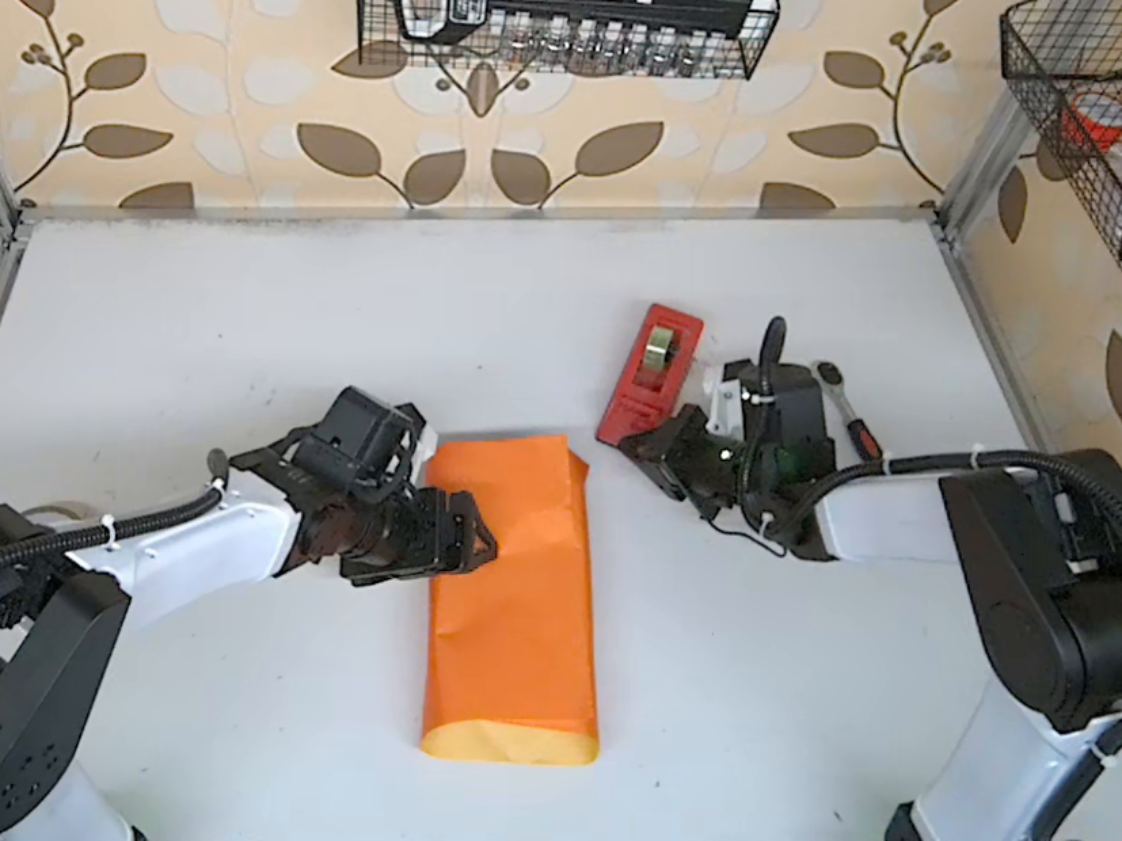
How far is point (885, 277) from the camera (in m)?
1.166
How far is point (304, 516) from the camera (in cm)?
64.6
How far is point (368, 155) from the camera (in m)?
1.197
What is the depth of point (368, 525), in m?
0.765
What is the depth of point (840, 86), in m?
1.117
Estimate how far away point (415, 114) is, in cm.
114.7
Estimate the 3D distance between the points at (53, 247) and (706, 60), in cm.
78.9
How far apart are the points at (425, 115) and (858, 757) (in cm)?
76.5
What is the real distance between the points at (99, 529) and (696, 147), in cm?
89.4
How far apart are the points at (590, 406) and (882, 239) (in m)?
0.449
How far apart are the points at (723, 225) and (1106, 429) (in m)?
0.445
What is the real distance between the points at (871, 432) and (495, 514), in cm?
41.7
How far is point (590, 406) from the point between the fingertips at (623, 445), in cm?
7.5
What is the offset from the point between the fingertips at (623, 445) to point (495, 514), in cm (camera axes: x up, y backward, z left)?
-5.0, 9.1, 13.3
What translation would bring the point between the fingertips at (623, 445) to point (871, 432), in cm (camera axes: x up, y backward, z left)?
1.0, -3.2, -26.0
